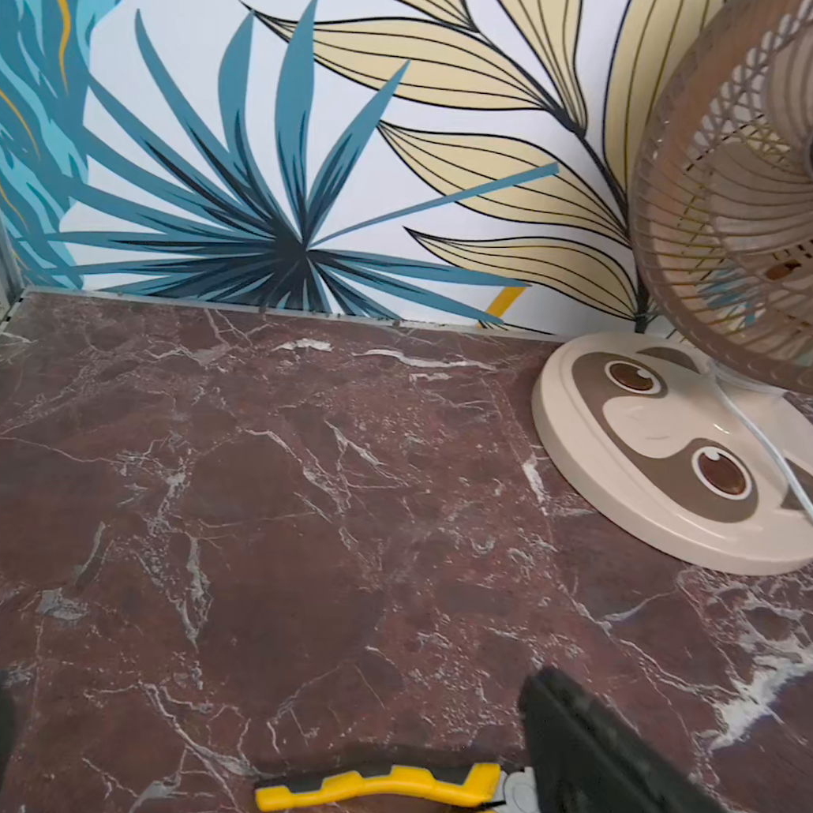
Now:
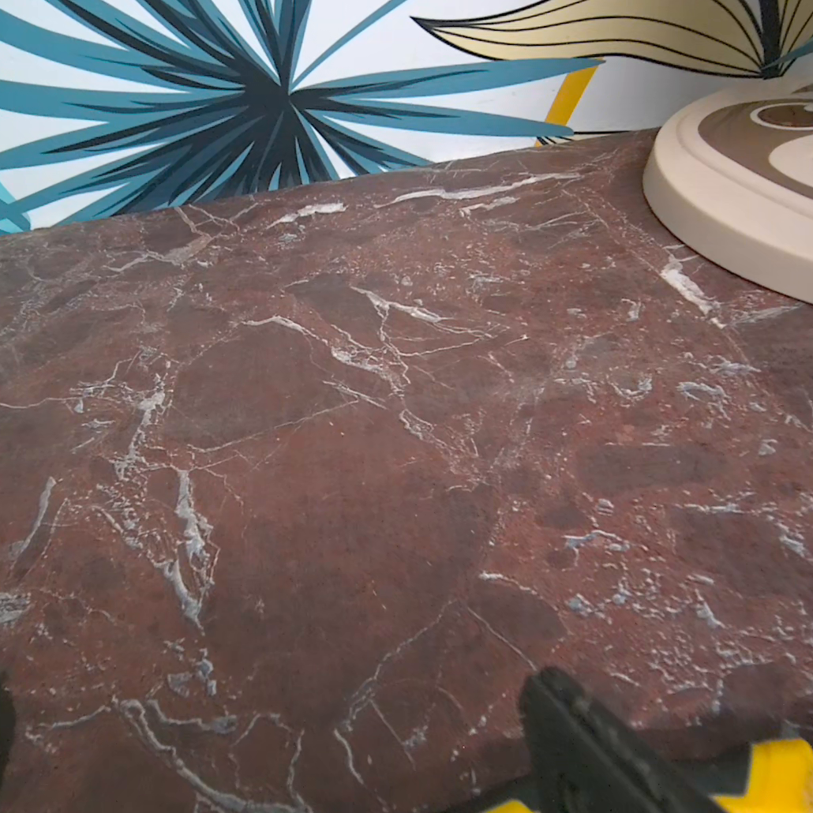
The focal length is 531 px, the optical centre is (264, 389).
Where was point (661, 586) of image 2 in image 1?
[461, 673]
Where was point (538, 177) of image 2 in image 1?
[468, 362]
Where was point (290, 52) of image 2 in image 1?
[313, 225]
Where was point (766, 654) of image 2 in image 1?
[502, 720]
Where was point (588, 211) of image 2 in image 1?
[492, 402]
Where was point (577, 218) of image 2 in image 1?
[484, 405]
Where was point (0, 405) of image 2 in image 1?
[64, 454]
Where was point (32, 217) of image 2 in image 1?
[87, 280]
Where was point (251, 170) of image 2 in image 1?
[267, 290]
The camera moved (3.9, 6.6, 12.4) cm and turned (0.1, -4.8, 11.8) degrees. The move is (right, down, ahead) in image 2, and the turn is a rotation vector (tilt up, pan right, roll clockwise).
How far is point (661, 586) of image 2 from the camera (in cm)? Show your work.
Same point in image 1: (461, 673)
Lens distortion: small, but non-square pixels can throw off triangulation
Depth ≈ 17.7 cm
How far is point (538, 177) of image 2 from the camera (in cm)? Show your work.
Same point in image 1: (468, 362)
Lens distortion: small, but non-square pixels can throw off triangulation
Depth ≈ 35.0 cm
